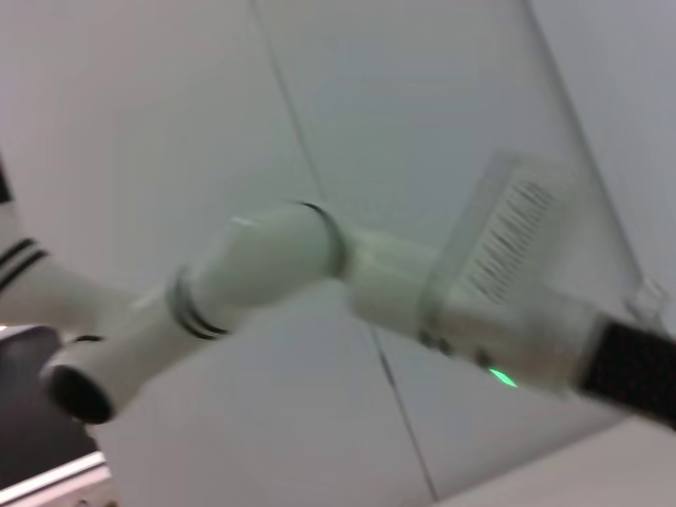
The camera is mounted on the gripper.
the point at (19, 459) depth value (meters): 3.190
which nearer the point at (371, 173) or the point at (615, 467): point at (615, 467)
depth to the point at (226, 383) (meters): 0.881
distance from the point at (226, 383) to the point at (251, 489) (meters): 0.143
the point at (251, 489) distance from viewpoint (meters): 0.860
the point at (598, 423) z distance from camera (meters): 0.912
